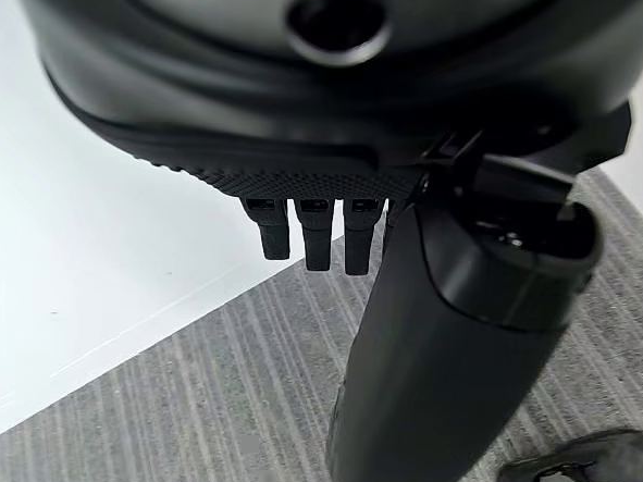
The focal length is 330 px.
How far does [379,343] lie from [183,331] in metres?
0.600

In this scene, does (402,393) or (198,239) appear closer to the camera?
(402,393)

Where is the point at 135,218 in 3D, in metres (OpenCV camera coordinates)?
(-0.224, -0.027, 0.418)

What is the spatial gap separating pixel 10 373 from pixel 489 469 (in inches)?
29.91

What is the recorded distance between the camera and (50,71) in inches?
2.27

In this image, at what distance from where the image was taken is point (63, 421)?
0.626 m

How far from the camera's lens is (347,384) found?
0.089m

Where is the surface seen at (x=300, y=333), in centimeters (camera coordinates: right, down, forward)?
(-3.2, 14.8, 52.2)

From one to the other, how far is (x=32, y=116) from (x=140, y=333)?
0.402 m

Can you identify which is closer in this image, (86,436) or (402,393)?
(402,393)

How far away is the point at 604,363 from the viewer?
383 mm

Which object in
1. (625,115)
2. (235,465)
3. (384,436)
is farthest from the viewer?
(235,465)

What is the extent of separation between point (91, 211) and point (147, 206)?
57 mm

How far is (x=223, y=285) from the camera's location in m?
0.576

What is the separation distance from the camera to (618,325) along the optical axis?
1.278ft

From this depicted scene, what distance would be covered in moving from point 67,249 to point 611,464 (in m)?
0.692

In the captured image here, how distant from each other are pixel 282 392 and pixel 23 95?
0.454 m

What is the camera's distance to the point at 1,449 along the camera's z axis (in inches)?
26.03

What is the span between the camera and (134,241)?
44.5 centimetres

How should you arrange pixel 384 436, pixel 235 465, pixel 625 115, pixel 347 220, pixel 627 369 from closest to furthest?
pixel 625 115, pixel 384 436, pixel 347 220, pixel 627 369, pixel 235 465

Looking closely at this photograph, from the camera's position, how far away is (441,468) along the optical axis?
0.245ft

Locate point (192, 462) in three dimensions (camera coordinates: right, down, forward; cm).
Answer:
(-20.3, 35.0, 52.0)
